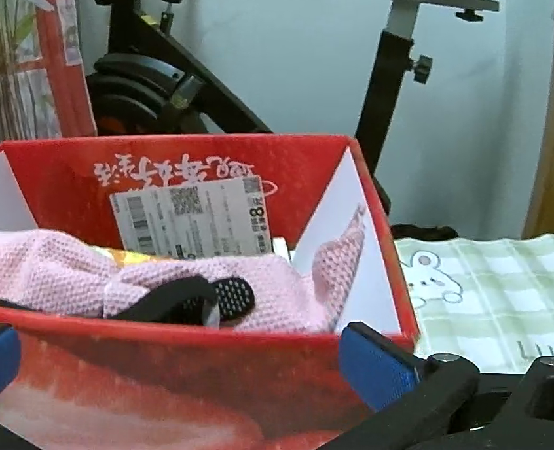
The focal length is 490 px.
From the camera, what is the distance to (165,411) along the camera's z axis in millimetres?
204

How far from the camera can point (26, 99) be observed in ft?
2.68

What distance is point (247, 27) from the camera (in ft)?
3.91

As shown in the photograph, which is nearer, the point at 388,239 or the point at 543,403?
the point at 543,403

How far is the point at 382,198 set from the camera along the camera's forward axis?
1064 mm

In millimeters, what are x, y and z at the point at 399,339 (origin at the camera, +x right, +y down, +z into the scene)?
(45, 41, 170)

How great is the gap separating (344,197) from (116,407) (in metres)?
0.21

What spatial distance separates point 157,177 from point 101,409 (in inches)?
8.86

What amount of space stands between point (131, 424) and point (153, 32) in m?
0.94

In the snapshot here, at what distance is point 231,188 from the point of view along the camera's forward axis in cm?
39.4

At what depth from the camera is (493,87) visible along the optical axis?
1.07 m

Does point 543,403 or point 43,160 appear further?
point 43,160

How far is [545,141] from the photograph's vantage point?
57.4 cm

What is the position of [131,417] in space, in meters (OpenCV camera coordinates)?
(-0.064, 0.091, 0.208)

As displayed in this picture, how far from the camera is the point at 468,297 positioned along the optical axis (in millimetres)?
407

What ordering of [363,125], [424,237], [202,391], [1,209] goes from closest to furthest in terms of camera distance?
[202,391] < [1,209] < [363,125] < [424,237]

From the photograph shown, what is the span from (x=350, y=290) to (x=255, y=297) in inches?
2.07

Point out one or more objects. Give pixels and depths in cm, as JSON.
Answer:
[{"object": "pink knitted cloth", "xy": [46, 277], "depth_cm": 27.5}, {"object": "black glove", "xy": [203, 300], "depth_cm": 24.8}]
